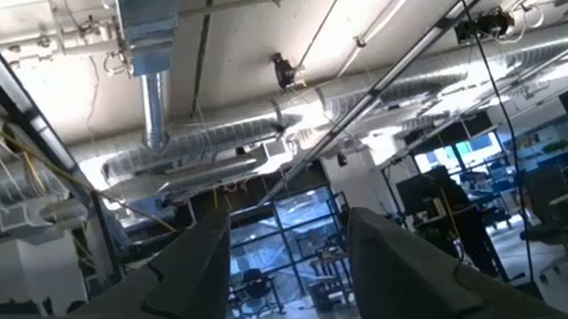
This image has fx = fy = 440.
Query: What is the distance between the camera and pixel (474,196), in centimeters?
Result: about 482.4 cm
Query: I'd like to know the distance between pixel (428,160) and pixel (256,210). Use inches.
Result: about 80.4 in
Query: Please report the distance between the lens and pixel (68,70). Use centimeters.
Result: about 296.5 cm
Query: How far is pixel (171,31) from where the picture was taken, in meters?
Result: about 2.454 m
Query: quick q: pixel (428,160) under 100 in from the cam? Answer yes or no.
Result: no
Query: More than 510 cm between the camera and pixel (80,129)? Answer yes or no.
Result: no
